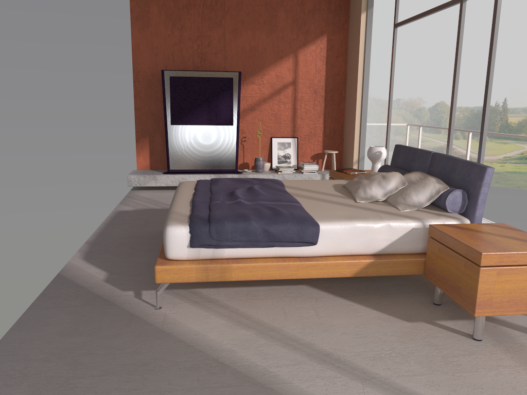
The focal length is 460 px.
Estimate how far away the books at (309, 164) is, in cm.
748.7
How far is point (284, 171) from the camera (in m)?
7.480
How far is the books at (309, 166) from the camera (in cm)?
748.8
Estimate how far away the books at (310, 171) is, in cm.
748.1
